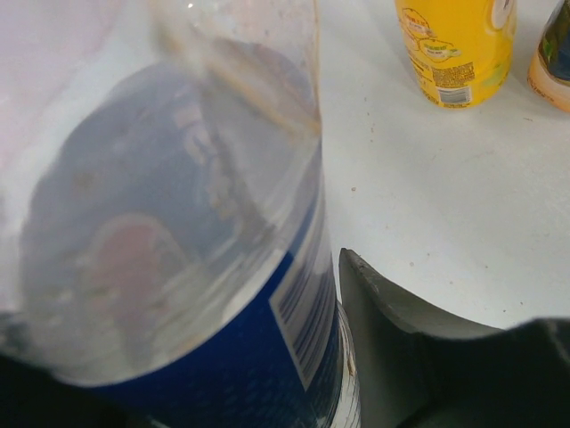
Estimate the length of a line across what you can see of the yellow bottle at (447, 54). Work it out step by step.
Real size ~ 7.1 cm
Endpoints: (409, 54), (511, 54)
Apparent size = 511 - 409 = 102 px
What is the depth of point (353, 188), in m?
0.323
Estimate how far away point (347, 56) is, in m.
0.339
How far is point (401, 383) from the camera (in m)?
0.078
